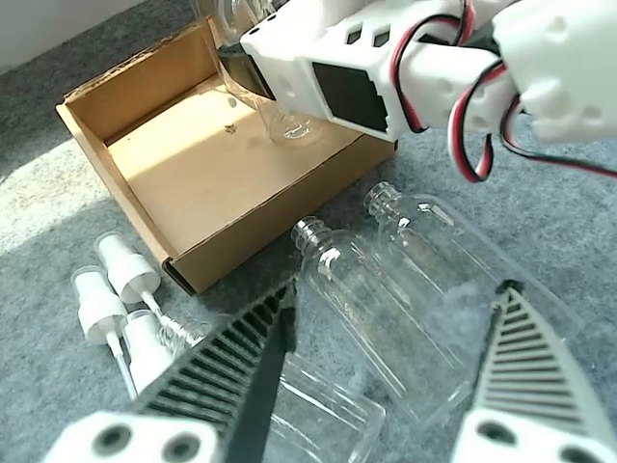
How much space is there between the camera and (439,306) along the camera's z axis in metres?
0.22

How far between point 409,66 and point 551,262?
14.1 centimetres

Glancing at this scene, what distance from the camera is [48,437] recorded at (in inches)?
8.44

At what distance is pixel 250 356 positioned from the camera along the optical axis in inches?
4.00

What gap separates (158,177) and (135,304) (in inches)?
3.40

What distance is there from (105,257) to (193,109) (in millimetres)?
127

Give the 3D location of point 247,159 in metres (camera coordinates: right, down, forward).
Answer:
(-0.040, -0.047, 0.283)

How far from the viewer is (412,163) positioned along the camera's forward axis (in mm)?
265

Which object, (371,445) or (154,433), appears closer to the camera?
(154,433)

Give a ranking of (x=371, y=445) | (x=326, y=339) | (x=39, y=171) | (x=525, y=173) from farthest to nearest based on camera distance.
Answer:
(x=39, y=171)
(x=525, y=173)
(x=326, y=339)
(x=371, y=445)

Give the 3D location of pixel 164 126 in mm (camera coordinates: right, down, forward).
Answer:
(-102, -73, 308)

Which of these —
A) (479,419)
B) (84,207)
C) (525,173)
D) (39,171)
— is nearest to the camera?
(479,419)

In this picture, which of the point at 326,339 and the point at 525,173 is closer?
the point at 326,339

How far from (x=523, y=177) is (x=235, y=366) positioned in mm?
214

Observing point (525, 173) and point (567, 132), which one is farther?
point (525, 173)

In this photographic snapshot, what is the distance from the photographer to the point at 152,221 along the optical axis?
10.52 inches

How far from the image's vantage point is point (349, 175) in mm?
251

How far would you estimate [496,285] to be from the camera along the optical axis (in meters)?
0.22

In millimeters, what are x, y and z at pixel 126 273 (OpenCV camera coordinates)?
(-96, 22, 231)

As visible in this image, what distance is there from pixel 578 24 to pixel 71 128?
0.851 ft

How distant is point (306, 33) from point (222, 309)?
14.3cm

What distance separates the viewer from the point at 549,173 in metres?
0.25

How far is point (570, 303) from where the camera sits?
21.2cm
